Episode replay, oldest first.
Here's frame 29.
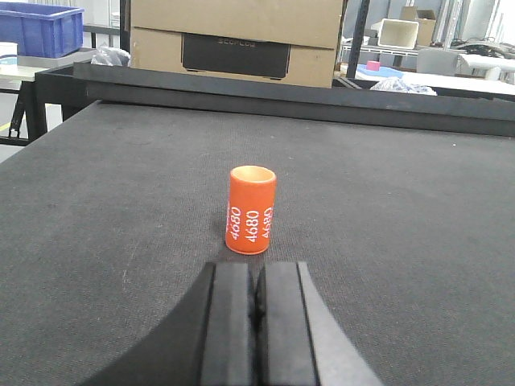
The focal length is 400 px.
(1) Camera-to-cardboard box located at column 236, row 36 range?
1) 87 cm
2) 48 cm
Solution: 1)
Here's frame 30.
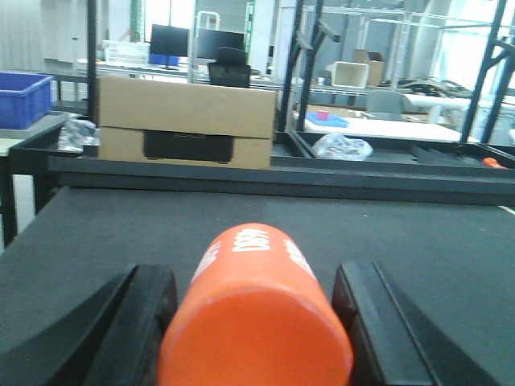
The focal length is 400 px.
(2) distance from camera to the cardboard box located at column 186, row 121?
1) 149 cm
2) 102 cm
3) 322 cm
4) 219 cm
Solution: 2)
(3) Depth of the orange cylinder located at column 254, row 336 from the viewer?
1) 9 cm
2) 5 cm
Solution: 1)
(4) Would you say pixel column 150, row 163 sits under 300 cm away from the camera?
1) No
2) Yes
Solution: 2)
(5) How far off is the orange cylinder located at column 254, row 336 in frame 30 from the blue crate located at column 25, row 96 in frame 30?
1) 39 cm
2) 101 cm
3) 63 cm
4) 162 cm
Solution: 4)
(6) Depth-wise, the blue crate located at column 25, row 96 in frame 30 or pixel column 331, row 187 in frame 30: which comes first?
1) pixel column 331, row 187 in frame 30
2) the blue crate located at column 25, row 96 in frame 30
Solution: 1)
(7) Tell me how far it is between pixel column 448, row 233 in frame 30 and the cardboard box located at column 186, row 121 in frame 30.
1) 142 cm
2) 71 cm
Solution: 2)
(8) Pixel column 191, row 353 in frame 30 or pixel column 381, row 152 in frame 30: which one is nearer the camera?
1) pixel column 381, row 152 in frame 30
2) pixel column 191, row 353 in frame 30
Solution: 2)
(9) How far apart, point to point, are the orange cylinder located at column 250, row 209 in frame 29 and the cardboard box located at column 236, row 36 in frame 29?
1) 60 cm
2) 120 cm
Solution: 1)
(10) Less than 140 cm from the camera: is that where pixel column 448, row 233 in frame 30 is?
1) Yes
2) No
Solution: 1)
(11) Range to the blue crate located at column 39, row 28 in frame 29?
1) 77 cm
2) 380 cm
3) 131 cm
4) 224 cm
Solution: 3)
